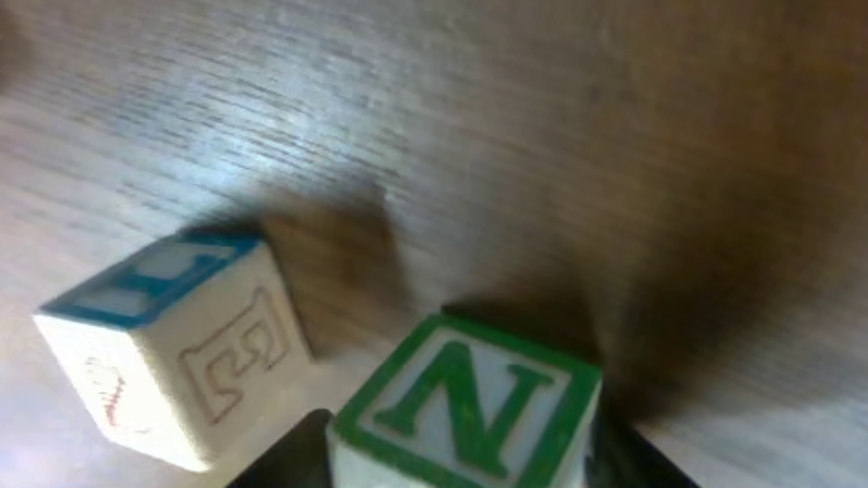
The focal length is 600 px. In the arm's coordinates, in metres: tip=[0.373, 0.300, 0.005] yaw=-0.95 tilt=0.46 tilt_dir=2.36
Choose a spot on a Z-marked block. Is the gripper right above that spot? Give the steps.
Z-marked block: pixel (459, 437)
Spot straight below the gripper: (463, 442)
Gap right in the picture ~ 0.003 m
Gap up in the picture ~ 0.010 m
Picture right, in the arm's axes = (cos(yaw), sin(yaw)) = (cos(-0.95), sin(-0.95)) = (0.582, -0.813)
Picture up, in the arm's axes = (-sin(yaw), cos(yaw)) = (0.813, 0.582)
Move = gap right * picture right + gap up * picture up = 0.003 * (0.582, -0.813) + 0.010 * (0.813, 0.582) = (0.010, 0.003) m
New position = tip + move = (0.373, 0.300) + (0.010, 0.003) = (0.383, 0.303) m
Distance to move = sqrt(0.010**2 + 0.003**2) = 0.010 m
Lined up (within 0.02 m)? 0.010 < 0.02, so yes
